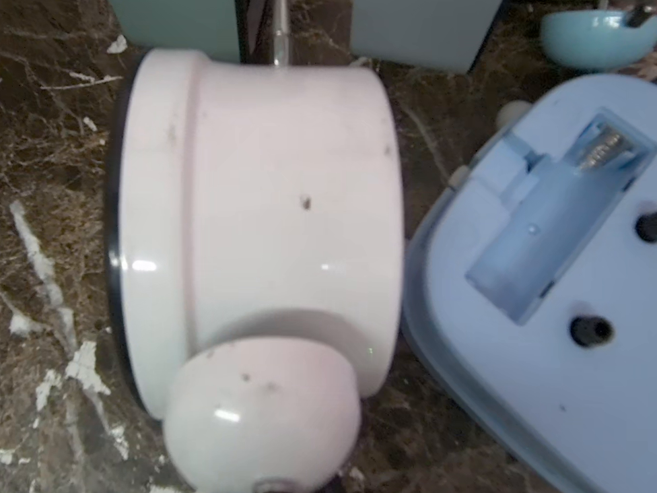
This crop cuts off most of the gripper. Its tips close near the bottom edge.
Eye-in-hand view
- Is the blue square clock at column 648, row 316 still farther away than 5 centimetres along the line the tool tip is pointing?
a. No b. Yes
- a
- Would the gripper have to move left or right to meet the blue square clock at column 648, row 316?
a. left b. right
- b
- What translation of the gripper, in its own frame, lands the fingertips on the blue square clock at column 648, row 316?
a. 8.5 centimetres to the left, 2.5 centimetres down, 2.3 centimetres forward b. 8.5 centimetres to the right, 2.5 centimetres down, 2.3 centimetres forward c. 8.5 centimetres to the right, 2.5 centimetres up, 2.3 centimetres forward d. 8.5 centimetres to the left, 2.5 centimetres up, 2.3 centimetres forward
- c
